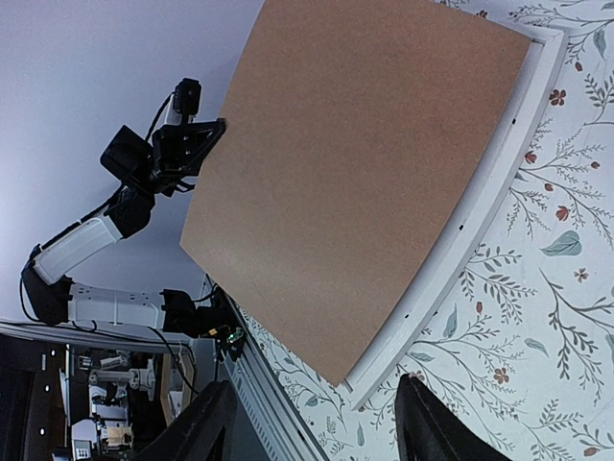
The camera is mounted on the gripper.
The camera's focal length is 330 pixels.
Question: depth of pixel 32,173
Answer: It's 54.9 cm away.

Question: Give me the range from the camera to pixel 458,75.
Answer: About 24.0 cm.

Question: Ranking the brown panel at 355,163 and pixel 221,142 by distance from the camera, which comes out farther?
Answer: My answer is pixel 221,142.

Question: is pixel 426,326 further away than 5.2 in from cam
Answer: yes

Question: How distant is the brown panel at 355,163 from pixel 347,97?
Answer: I'd say 6.6 cm.

